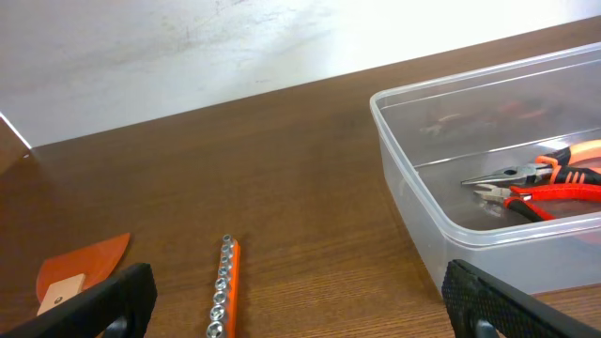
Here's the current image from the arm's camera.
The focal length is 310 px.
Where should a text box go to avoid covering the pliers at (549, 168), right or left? left
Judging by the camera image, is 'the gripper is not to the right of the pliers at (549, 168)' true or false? true
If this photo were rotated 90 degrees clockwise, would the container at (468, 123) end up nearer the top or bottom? bottom
